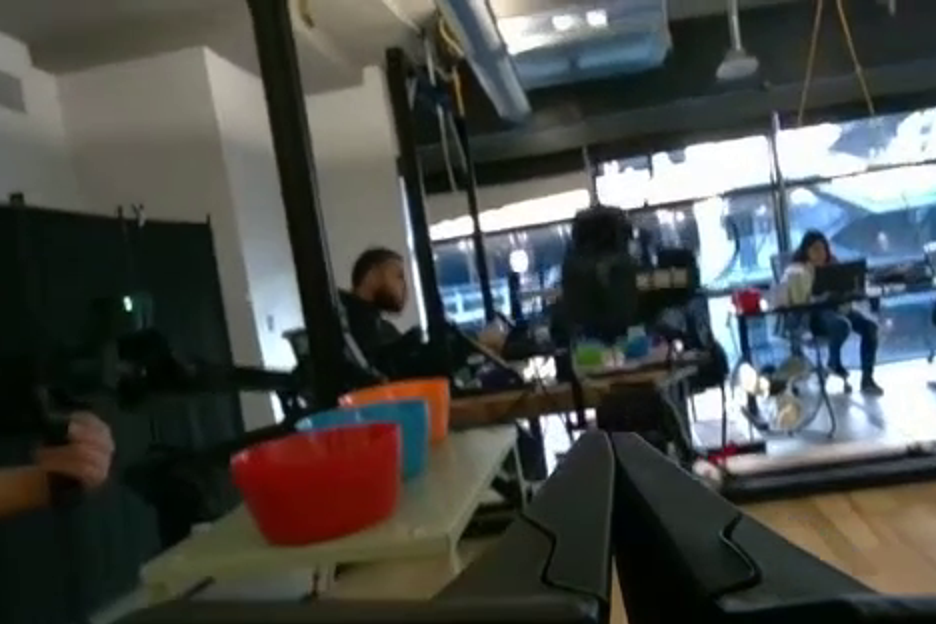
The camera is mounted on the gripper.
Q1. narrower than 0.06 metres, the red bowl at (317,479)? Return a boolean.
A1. false

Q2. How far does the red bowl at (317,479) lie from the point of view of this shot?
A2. 42.2 centimetres

